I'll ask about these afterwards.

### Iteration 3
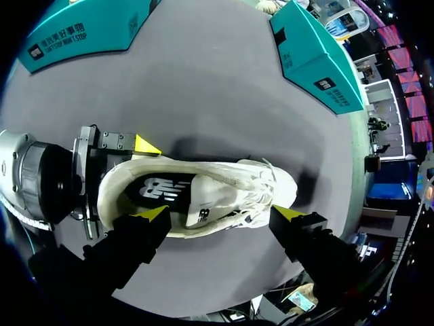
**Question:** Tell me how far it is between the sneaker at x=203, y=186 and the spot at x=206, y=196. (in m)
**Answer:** 0.009 m

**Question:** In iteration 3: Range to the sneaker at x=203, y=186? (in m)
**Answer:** 0.130 m

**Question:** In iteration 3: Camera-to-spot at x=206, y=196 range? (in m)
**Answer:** 0.130 m


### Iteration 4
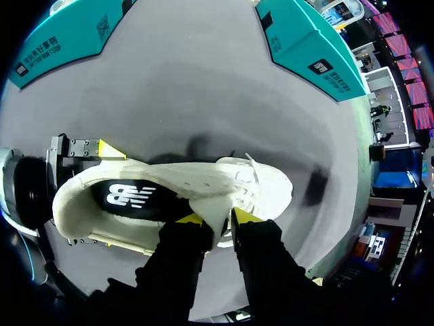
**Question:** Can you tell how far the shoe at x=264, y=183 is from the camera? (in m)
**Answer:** 0.168 m

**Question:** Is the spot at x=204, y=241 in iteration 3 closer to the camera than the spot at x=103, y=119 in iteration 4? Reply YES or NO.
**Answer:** NO

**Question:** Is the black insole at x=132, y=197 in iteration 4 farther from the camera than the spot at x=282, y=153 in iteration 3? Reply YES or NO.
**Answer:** NO

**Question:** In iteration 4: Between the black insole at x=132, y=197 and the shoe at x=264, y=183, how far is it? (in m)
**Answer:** 0.156 m

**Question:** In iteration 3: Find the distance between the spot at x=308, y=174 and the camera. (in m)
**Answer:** 0.325 m

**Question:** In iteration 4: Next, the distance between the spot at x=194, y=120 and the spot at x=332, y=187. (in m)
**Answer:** 0.431 m

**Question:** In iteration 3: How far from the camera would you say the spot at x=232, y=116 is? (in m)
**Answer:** 0.245 m

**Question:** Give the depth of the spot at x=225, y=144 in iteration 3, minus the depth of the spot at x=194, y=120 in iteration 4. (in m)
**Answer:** 0.035 m

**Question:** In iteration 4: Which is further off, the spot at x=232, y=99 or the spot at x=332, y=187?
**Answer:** the spot at x=332, y=187

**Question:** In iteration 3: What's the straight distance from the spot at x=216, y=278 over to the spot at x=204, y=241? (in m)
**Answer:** 0.107 m

